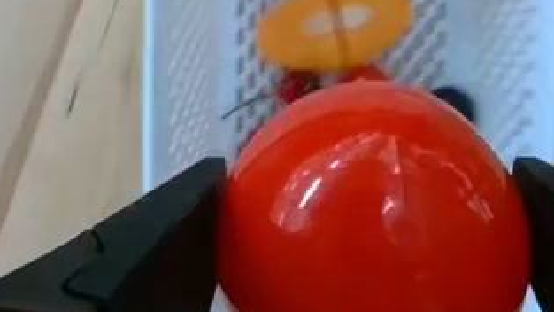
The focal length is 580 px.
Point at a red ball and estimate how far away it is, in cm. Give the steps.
Pixel: (372, 227)
Edges: (220, 241), (528, 241)
Apparent size = 528 - 220 = 308 px
Real size ≈ 4.9 cm
Depth = focal length * real size / apparent size = 580 * 4.9 / 308 = 9.2 cm
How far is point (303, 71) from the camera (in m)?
0.282
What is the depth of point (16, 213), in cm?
28.7
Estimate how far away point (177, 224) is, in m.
0.078
